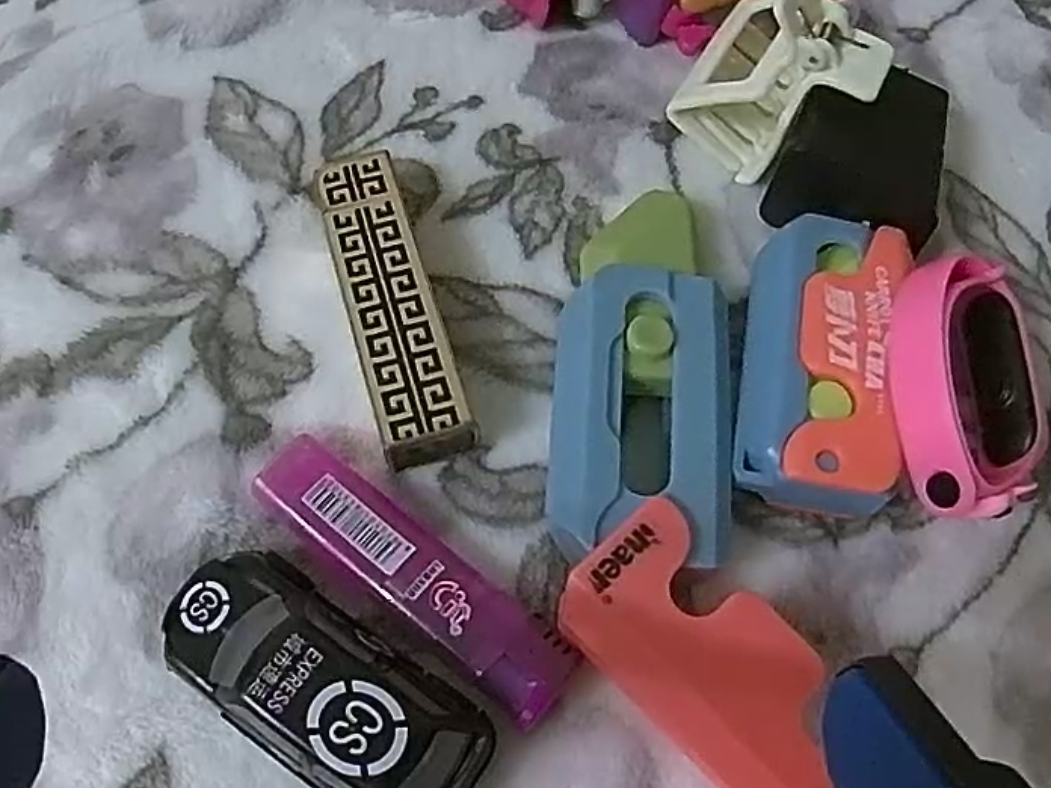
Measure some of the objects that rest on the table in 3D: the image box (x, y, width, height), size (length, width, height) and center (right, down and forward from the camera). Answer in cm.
- pink wristwatch: [889, 255, 159, 263]; [5.9, 4.9, 3.5]; [10.3, 0.1, 19.8] cm
- black cube: [760, 66, 188, 188]; [5.1, 4.2, 2.9]; [8.8, -6.1, 22.9] cm

